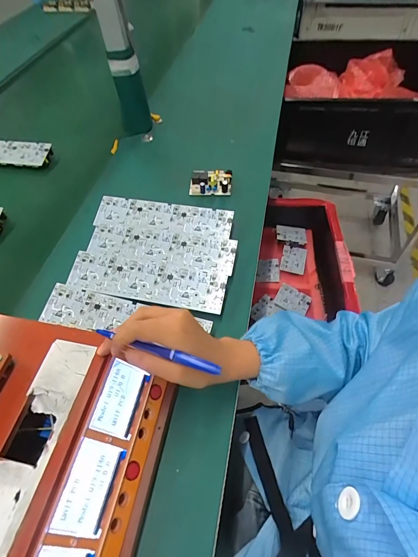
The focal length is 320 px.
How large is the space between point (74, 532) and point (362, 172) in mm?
1108

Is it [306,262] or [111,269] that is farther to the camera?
[306,262]

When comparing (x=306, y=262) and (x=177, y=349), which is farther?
(x=306, y=262)

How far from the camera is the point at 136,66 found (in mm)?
632

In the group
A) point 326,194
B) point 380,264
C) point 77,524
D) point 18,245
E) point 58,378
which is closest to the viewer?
point 77,524

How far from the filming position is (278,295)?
29.57 inches

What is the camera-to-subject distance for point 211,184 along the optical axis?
0.60 m

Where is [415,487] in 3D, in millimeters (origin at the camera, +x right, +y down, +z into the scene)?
(119, 120, 182)

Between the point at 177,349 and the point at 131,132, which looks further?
the point at 131,132

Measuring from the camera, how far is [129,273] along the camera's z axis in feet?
1.56

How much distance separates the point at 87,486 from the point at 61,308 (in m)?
0.24

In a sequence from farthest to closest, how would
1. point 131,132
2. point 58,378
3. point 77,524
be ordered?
point 131,132
point 58,378
point 77,524

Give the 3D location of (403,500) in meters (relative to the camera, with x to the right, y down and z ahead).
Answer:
(0.114, 0.130, 0.185)

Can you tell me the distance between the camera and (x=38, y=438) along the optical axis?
1.133 ft

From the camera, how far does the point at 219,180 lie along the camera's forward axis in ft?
2.01

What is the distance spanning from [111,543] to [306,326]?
1.002 feet

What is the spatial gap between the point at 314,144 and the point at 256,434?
2.977 ft

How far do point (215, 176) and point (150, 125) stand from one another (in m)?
0.25

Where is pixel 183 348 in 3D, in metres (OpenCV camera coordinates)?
(-0.025, 0.069, 0.308)

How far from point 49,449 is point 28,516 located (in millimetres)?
48

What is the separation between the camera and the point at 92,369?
1.064ft

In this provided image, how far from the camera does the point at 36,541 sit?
25.3cm

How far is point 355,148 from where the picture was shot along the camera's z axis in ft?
3.21
